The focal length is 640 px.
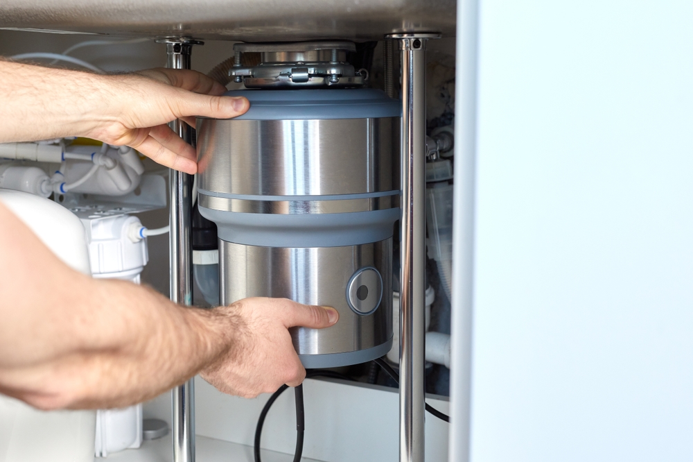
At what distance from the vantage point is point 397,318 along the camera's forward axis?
988 mm

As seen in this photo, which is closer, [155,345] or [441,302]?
[155,345]

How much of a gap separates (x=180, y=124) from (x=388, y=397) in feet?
1.70

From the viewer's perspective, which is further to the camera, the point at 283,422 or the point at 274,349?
the point at 283,422

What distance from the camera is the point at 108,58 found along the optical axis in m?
1.28

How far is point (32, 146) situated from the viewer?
46.8 inches

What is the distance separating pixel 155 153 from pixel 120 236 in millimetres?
283

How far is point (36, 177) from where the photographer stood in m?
1.15

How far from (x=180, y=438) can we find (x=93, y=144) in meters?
0.60

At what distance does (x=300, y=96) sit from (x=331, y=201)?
119mm

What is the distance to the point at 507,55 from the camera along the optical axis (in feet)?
1.22

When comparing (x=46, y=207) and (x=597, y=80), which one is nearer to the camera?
(x=597, y=80)

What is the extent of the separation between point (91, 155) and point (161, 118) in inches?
20.5

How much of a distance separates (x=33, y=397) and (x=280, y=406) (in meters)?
0.72

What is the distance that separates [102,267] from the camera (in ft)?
3.28

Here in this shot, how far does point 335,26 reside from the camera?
633mm

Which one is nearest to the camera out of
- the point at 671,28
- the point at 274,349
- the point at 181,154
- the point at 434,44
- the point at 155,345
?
the point at 671,28

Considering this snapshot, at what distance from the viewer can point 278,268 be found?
68 cm

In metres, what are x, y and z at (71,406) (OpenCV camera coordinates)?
(-0.18, 0.11, 0.41)

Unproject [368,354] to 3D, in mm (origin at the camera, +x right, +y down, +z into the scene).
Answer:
(24, 138, 712)

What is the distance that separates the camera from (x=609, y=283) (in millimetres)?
377

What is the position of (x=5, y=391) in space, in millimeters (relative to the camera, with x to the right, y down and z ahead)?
(-215, 101, 402)

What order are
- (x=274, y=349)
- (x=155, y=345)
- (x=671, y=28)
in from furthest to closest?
(x=274, y=349), (x=155, y=345), (x=671, y=28)
